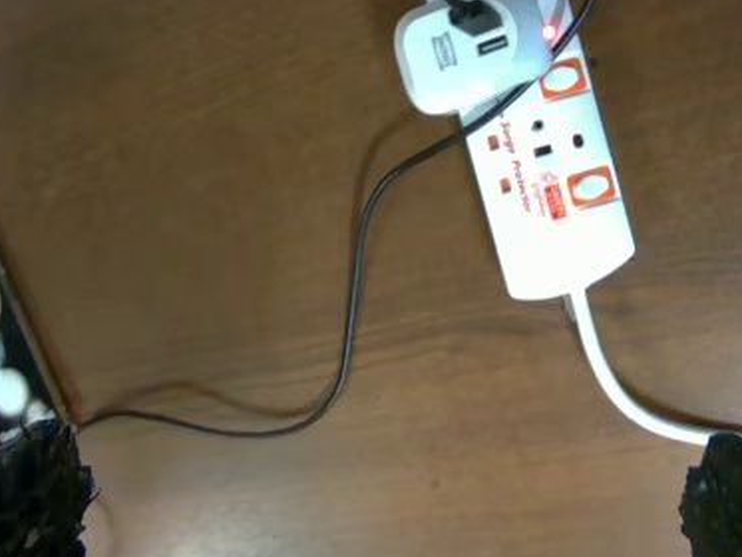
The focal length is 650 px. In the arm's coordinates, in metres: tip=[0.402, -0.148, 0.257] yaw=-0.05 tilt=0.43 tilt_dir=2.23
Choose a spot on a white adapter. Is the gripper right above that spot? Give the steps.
White adapter: at (468, 56)
Spot straight below the gripper: (532, 242)
Gap right in the picture ≈ -0.028 m
Gap up in the picture ≈ 0.087 m
Picture right, in the arm's axes = (cos(yaw), sin(yaw)) = (cos(-0.05), sin(-0.05)) = (0.999, -0.050)
Picture up, in the arm's axes = (-sin(yaw), cos(yaw)) = (0.050, 0.999)
Move = gap right * picture right + gap up * picture up = -0.028 * (0.999, -0.050) + 0.087 * (0.050, 0.999) = (-0.024, 0.088) m
Goal = tip + move = (0.402, -0.148) + (-0.024, 0.088) = (0.378, -0.060) m
Length of the move = sqrt((-0.024)^2 + 0.088^2) = 0.091 m
Lined up (within 0.02 m)? 0.091 >= 0.02, so no
